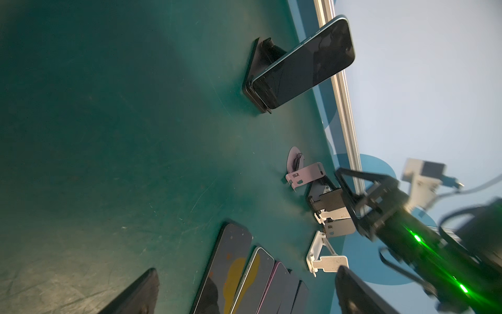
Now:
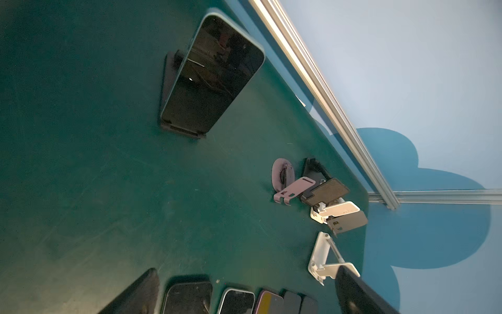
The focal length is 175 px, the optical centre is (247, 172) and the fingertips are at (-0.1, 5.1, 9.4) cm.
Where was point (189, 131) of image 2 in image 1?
[262, 102]
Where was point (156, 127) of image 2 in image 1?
[239, 88]
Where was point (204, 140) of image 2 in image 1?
[266, 115]
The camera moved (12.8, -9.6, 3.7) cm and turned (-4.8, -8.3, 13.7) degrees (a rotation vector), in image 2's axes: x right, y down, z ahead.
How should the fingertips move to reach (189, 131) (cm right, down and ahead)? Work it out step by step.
Same point in image 1: (262, 102)
Lens distortion: small
Corrected for the turn = (262, 102) rotated by (4.8, 8.3, -13.7) degrees = (269, 78)
Parallax in x = 269 - 189 = 80 px
Pixels from centre = 269 - 247 = 22 px
Depth = (focal length · move right - pixels from centre · move ahead) / parallax = (175 · 12.8 - 22 · 3.7) / 80 = (2240 - 81.4) / 80 = 2158.6 / 80 = 27.0 cm
Right of the camera ≈ -8.9 cm
Down from the camera ≈ -5.9 cm
From the fingertips = (right, down, depth) - fingertips = (-8.9, -5.9, 27.0) - (-0.1, 5.1, 9.4) = (-8.8, -11.0, 17.6) cm
Is that point where the fingertips would close? no
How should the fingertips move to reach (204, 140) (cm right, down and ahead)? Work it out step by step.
Same point in image 1: (266, 115)
Lens distortion: small
Corrected for the turn = (266, 115) rotated by (4.8, 8.3, -13.7) degrees = (276, 91)
Parallax in x = 276 - 204 = 72 px
Pixels from centre = 276 - 247 = 29 px
Depth = (focal length · move right - pixels from centre · move ahead) / parallax = (175 · 12.8 - 29 · 3.7) / 72 = (2240 - 107.3) / 72 = 2132.7 / 72 = 29.6 cm
Right of the camera ≈ -7.3 cm
Down from the camera ≈ -5.1 cm
From the fingertips = (right, down, depth) - fingertips = (-7.3, -5.1, 29.6) - (-0.1, 5.1, 9.4) = (-7.2, -10.2, 20.2) cm
Is that point where the fingertips would close? no
